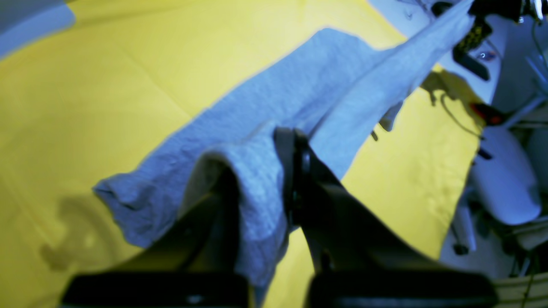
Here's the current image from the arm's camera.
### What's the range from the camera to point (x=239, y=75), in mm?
408 mm

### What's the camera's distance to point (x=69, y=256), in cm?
24.8 cm

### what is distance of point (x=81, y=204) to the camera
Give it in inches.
10.6 in

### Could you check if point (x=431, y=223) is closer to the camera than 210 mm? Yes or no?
no

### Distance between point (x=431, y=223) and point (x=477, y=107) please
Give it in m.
0.425 m

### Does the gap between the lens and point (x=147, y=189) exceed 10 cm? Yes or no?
yes

